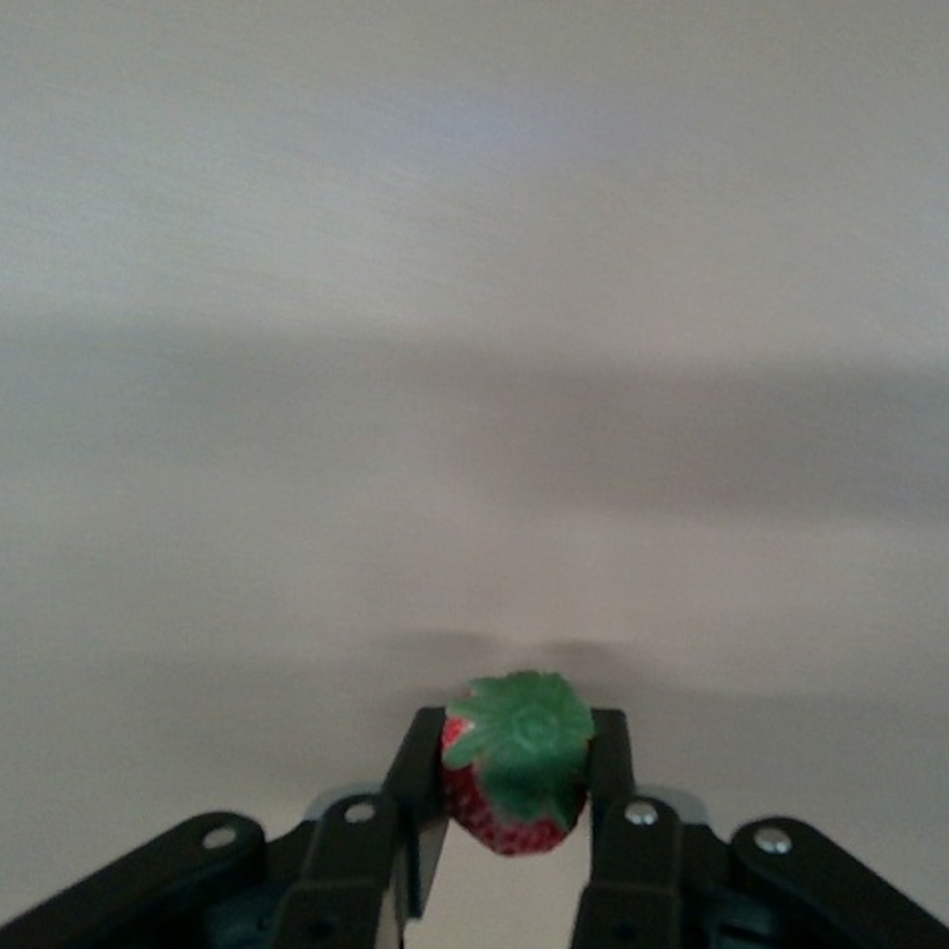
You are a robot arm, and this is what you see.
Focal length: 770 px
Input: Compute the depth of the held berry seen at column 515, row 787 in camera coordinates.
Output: ~13.7 centimeters.
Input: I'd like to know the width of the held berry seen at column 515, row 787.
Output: ~2.7 centimeters.
